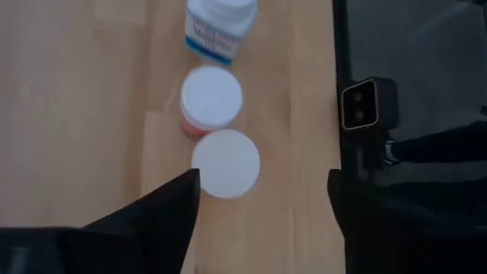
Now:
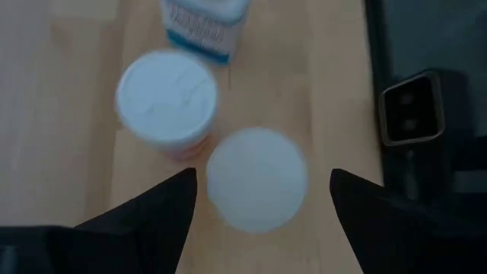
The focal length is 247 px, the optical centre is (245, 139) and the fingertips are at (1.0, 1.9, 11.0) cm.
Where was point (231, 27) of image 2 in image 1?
[239, 40]
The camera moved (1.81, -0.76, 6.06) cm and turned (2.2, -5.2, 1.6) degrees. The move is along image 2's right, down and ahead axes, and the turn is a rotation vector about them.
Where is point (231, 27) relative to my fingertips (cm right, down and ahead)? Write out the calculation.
In image 1: (239, 40)
Lens distortion: small
With the camera's turn undone = (239, 40) rotated by (-2.2, 5.2, -1.6) degrees = (259, 51)
Parallax in x = 259 - 231 = 28 px
Pixels from centre = 259 - 245 = 14 px
Depth = (focal length · move right - pixels from centre · move ahead) / parallax = (247 · 1.81 - 14 · 6.06) / 28 = (447.07 - 84.84) / 28 = 362.23 / 28 = 12.9 cm
Right of the camera = (x - centre x) · depth / focal length = (231 - 245) · 12.9 / 247 = -0.7 cm
Down from the camera = (y - centre y) · depth / focal length = (27 - 139) · 12.9 / 247 = -5.8 cm
Offset = (right, down, depth) - fingertips = (-0.7, -5.8, 12.9) - (1.0, 1.9, 11.0) = (-1.7, -7.7, 1.9) cm
If I closed now, would that point be between the fingertips? no
